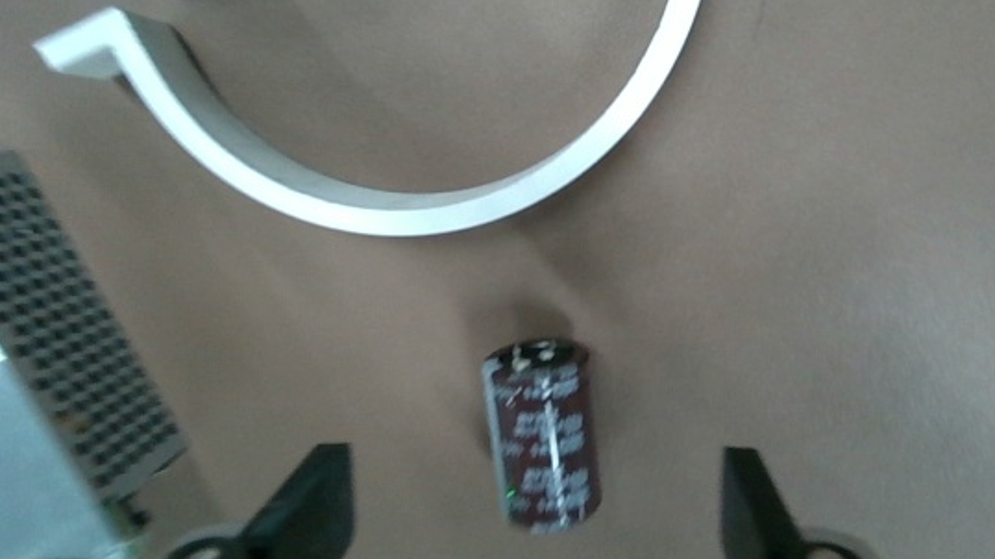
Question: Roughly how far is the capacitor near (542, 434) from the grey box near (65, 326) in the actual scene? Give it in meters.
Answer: Close to 0.146 m.

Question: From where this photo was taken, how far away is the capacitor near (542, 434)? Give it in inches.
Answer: About 7.6 in from the camera.

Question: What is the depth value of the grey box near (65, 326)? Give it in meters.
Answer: Depth: 0.210 m.

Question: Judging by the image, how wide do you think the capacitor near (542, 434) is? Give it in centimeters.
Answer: Roughly 2.9 cm.

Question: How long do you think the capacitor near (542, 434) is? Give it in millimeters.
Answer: It comes to about 52 mm.

